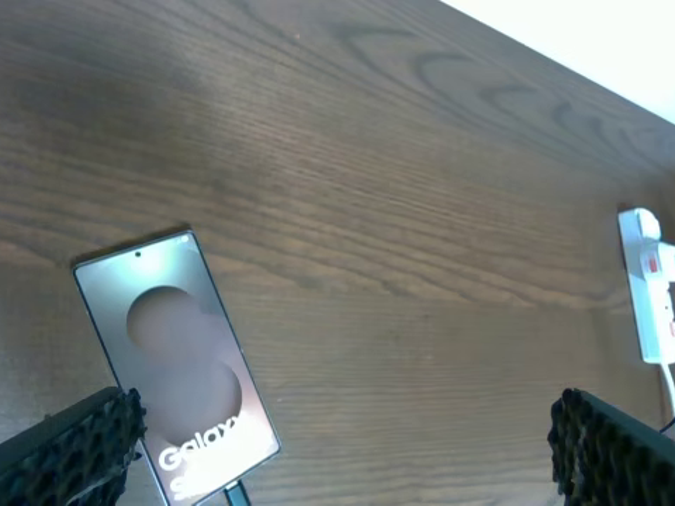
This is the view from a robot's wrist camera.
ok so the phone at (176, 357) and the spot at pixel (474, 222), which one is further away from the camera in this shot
Between the phone at (176, 357) and the spot at pixel (474, 222), the one lying at greater depth is the spot at pixel (474, 222).
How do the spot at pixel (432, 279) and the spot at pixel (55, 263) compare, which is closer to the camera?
Of the spot at pixel (432, 279) and the spot at pixel (55, 263), the shallower in depth is the spot at pixel (55, 263).
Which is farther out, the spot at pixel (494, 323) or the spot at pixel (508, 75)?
Between the spot at pixel (494, 323) and the spot at pixel (508, 75), the more distant from the lens is the spot at pixel (508, 75).
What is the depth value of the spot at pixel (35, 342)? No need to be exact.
The spot at pixel (35, 342) appears at a camera distance of 26 cm.
